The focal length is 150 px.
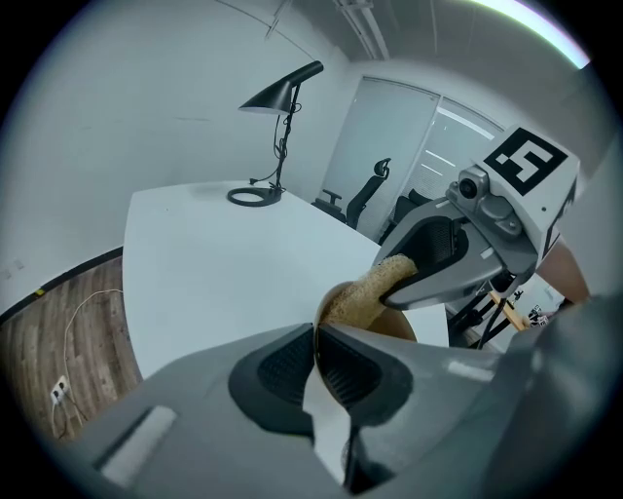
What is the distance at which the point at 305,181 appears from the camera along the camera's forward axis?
1.939 m

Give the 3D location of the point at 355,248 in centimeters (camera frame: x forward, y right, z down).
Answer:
(40.8, 12.3, -0.9)

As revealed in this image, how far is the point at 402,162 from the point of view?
1.463 meters

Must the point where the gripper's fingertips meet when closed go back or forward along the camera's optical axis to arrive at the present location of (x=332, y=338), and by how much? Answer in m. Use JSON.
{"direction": "back", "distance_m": 0.024}

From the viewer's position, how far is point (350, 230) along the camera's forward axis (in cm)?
50.8

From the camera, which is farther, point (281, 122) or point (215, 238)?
point (281, 122)

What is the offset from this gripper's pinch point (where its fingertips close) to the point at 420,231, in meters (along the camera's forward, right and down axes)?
(0.013, 0.096, -0.073)

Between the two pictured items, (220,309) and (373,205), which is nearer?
(220,309)

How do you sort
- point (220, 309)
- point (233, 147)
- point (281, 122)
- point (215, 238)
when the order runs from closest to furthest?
1. point (220, 309)
2. point (215, 238)
3. point (233, 147)
4. point (281, 122)

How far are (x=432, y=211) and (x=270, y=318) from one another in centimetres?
22.0

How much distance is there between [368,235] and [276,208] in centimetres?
180.0

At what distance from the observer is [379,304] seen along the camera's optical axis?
0.118m

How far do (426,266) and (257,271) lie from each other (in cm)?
23.6

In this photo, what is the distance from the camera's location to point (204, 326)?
5.34 inches

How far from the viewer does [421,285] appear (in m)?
0.094

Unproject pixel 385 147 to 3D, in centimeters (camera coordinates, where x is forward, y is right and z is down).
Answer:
(151.3, 92.8, -131.2)

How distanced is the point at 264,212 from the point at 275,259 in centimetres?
20.2

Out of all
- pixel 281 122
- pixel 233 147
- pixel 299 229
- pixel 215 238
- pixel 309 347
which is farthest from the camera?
pixel 281 122

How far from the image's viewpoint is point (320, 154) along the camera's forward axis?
5.968ft

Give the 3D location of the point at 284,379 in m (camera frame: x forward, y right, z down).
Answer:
(0.062, -0.015, 0.067)

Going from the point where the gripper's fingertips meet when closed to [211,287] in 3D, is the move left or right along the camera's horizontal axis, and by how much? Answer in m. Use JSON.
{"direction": "left", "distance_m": 0.149}

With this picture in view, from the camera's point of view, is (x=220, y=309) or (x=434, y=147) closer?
(x=220, y=309)

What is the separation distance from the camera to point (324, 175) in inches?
83.39

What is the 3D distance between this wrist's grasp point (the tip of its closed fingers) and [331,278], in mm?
166

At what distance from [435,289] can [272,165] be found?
1.774 meters

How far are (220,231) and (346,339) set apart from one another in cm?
30.9

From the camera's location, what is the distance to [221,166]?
3.646 ft
